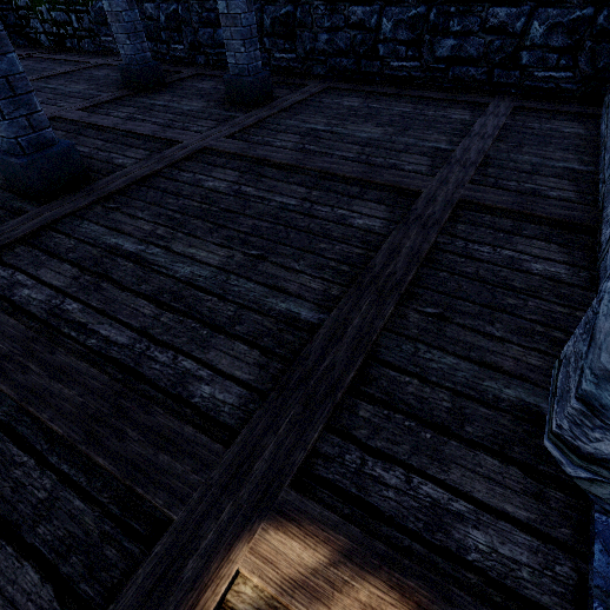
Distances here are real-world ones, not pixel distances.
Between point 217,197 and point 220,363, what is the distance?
197 cm

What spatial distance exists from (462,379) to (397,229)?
138cm

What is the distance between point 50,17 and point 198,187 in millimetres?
11482

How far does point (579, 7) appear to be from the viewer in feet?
14.5

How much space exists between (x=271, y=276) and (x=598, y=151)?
3847mm

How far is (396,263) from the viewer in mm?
2562

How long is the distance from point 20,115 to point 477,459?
14.3ft

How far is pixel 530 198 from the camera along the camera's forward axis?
308 cm

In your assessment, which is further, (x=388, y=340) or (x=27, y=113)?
(x=27, y=113)

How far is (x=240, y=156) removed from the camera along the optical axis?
13.8 ft

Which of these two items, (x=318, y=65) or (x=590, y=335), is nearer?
(x=590, y=335)

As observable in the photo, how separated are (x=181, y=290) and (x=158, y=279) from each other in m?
0.23

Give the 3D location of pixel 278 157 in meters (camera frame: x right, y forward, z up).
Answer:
(-0.28, 4.04, 1.63)

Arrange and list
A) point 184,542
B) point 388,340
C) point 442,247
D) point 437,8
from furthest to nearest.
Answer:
point 437,8
point 442,247
point 388,340
point 184,542

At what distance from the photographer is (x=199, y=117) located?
5.37m

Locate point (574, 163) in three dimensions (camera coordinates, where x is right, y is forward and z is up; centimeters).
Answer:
(274, 359, 145)

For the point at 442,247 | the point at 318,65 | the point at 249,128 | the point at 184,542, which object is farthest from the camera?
the point at 318,65

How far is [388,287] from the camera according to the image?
93.9 inches

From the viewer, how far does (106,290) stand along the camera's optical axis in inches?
103

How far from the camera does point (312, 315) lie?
231 cm

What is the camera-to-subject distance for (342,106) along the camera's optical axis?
5394 millimetres

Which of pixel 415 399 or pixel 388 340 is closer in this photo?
pixel 415 399

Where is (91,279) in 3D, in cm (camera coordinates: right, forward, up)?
(-149, 272, 19)
